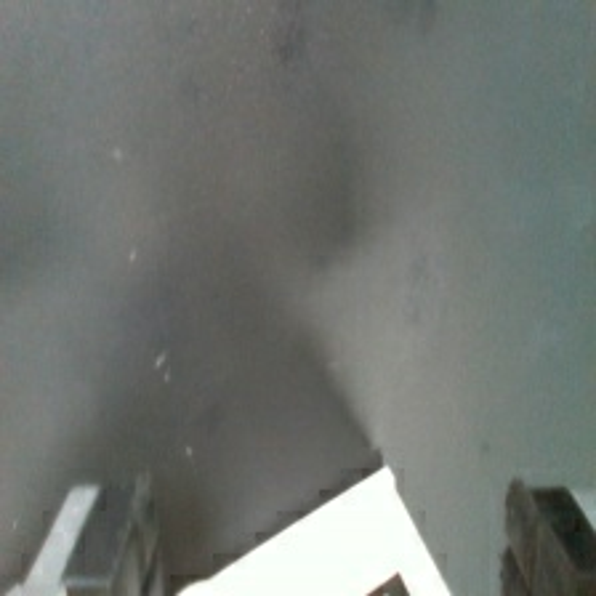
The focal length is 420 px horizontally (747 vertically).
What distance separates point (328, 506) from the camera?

12.3 cm

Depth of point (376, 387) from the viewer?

12.1 cm

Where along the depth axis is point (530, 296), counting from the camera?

13.5 cm

